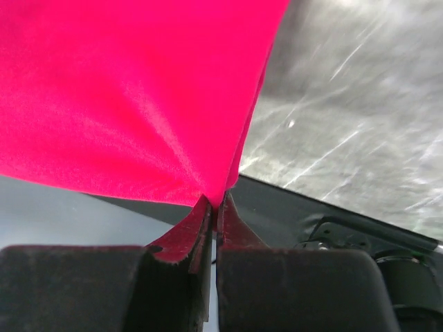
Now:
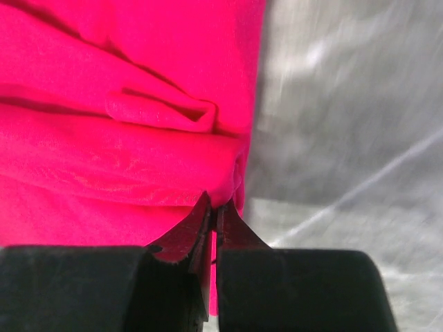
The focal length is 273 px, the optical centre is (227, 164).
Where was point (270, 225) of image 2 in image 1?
out of view
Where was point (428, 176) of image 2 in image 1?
out of view
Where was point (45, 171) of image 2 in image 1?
out of view
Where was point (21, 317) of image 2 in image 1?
on the gripper
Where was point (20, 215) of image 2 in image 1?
out of view
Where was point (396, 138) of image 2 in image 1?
out of view
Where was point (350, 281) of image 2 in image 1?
on the gripper
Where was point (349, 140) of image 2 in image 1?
out of view
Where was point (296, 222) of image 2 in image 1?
out of view
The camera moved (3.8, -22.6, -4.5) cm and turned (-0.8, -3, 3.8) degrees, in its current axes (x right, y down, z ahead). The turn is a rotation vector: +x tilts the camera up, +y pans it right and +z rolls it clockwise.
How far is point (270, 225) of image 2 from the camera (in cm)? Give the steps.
In image 1: out of view, so can't triangulate
Estimated depth ≈ 16.3 cm
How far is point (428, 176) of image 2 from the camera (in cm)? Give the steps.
In image 1: out of view, so can't triangulate
Estimated depth ≈ 11.7 cm
